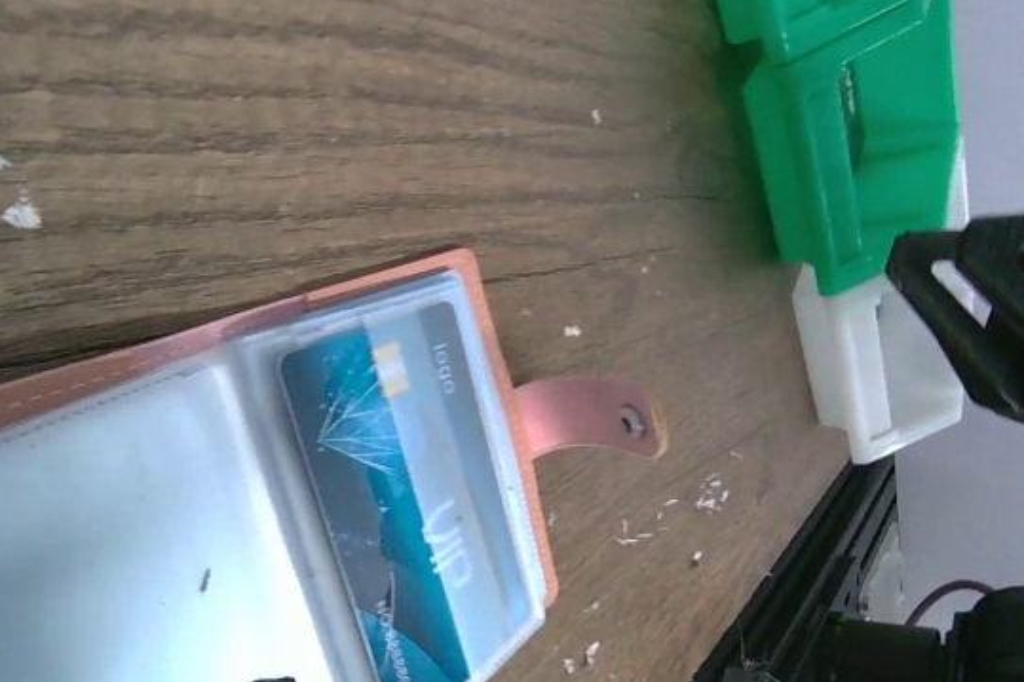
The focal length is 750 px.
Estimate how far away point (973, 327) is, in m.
0.24
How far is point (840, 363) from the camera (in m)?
0.42
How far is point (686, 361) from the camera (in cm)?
31.2
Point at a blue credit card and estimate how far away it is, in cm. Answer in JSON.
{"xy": [382, 403], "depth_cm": 15.7}
